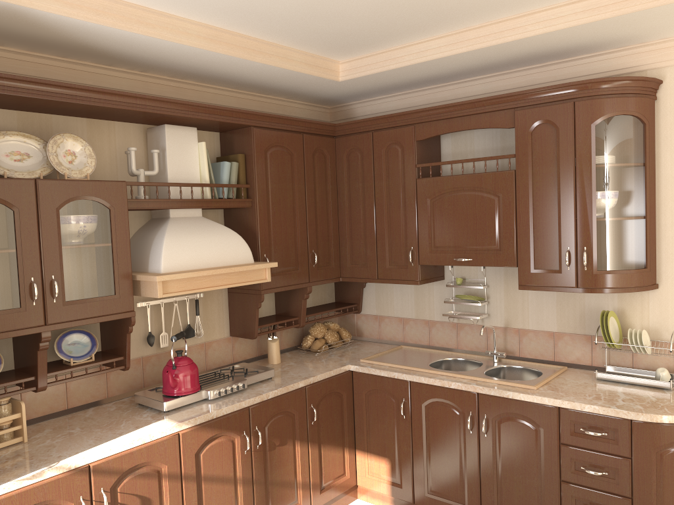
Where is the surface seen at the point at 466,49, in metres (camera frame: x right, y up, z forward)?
(0.64, 1.00, 2.87)

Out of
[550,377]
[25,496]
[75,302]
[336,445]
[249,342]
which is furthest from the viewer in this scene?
[249,342]

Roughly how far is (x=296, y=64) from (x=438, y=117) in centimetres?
85

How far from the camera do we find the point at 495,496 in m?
2.92

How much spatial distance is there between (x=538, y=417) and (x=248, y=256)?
5.46 feet

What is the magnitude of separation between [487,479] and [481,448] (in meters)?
0.15

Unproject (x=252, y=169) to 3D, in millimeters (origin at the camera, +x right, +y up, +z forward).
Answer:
(-476, 469, 3288)

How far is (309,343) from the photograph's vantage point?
3.78m

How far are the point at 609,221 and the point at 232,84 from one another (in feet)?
7.06

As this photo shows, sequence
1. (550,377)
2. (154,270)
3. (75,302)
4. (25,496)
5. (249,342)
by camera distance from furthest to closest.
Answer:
(249,342)
(550,377)
(154,270)
(75,302)
(25,496)

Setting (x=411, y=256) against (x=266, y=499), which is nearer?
(x=266, y=499)

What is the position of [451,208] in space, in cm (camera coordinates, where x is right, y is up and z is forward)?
(65, 25, 330)

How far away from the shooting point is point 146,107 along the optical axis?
108 inches

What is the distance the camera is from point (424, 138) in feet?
11.1

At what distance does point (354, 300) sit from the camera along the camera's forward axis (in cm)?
416

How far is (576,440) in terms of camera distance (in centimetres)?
264

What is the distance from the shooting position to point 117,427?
2.55 metres

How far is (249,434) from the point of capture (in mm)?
2851

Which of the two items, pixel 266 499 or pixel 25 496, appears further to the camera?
pixel 266 499

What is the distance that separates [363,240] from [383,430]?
3.82 ft

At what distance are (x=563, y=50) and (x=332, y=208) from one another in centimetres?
162

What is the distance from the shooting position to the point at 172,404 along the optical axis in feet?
8.93
